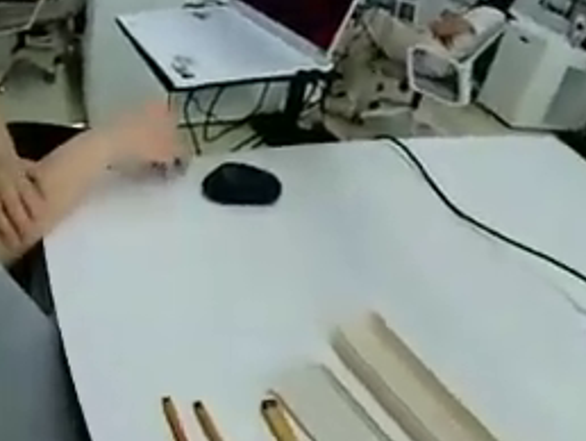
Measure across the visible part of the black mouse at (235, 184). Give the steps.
Actual size: about 9.9 cm
Endpoints: (203, 184), (280, 184)
Size in the image = 280 - 203 = 77 px
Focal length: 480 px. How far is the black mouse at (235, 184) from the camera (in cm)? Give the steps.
Depth = focal length * actual size / size in the image = 480 * 9.9 / 77 = 61.7 cm
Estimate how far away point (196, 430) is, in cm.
36.0
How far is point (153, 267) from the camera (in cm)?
47.5
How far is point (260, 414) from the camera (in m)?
0.39
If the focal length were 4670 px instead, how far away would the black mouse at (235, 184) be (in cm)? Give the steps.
Depth = focal length * actual size / size in the image = 4670 * 9.9 / 77 = 600.4 cm
